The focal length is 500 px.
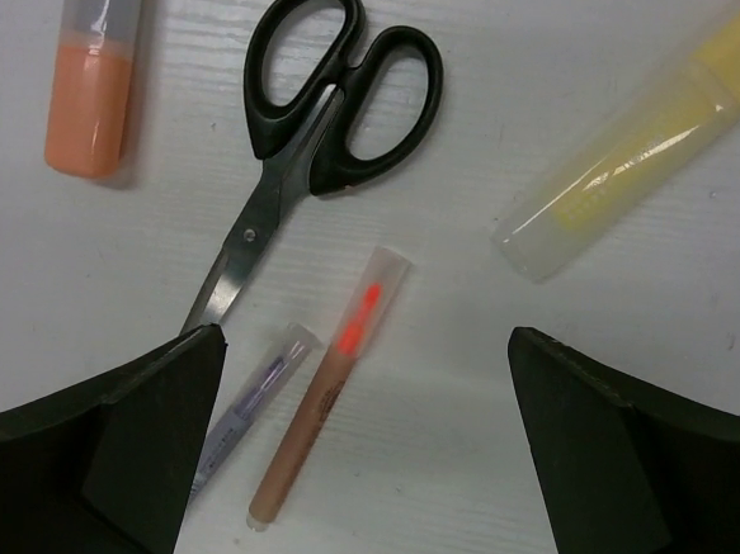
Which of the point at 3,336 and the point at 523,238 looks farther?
the point at 3,336

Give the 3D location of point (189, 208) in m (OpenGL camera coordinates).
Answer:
(-0.065, 0.025, -0.178)

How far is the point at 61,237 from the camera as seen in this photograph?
18.5cm

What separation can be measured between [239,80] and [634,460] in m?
0.16

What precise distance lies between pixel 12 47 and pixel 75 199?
5.8 centimetres

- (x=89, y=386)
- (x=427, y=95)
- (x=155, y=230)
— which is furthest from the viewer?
(x=155, y=230)

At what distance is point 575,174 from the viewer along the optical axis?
157mm

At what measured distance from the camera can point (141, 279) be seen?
0.607 feet

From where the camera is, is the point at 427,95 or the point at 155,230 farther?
the point at 155,230

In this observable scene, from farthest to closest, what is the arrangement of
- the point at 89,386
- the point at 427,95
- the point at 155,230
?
the point at 155,230 → the point at 427,95 → the point at 89,386

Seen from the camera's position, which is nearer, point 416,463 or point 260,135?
point 260,135

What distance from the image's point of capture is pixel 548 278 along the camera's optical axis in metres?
0.17

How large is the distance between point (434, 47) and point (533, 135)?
4.3 centimetres

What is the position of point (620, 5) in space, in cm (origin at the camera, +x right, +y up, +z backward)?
(7.8, 8.4, -15.3)

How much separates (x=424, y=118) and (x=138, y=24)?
0.10 meters

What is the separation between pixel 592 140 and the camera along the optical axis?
0.16 metres

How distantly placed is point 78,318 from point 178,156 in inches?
2.97

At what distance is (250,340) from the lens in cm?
18.5

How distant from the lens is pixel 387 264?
0.573 feet

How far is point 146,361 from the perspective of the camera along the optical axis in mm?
112

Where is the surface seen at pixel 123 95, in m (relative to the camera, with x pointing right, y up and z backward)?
(-0.082, 0.061, -0.163)

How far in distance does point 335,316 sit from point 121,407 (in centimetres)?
9.7

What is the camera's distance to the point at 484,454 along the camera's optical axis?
0.18 metres
